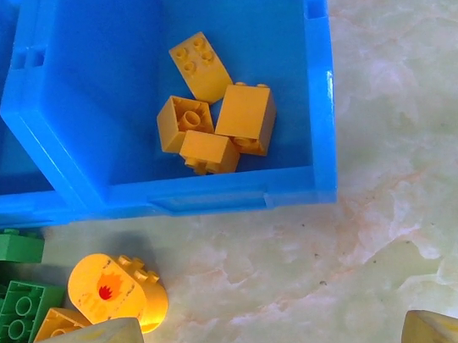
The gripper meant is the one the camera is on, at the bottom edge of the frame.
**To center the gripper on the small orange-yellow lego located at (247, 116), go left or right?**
left

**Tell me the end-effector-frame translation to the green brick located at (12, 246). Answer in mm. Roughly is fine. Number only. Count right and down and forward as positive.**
[-189, 60, 136]

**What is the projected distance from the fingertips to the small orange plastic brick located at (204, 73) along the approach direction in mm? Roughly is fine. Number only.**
204

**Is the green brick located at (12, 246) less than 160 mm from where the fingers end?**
No

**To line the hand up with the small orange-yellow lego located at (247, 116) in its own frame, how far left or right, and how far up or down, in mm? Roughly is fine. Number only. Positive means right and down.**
[-14, -30]

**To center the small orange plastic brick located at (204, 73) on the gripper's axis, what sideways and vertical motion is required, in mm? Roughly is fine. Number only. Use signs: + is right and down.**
[-50, -55]

